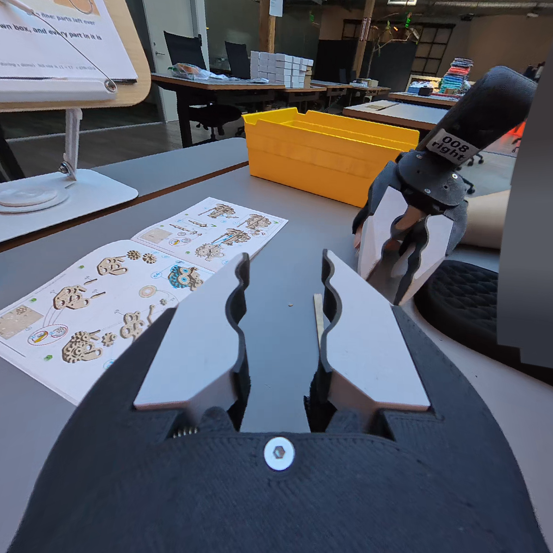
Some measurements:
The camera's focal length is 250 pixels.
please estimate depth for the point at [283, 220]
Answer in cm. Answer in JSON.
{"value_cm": 37.9}
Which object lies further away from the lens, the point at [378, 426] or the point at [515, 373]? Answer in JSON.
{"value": "point at [515, 373]"}
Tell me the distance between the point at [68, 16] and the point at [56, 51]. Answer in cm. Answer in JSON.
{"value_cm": 4.3}
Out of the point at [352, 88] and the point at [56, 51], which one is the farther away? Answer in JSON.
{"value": "point at [352, 88]"}
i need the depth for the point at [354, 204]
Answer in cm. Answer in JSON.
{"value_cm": 43.8}
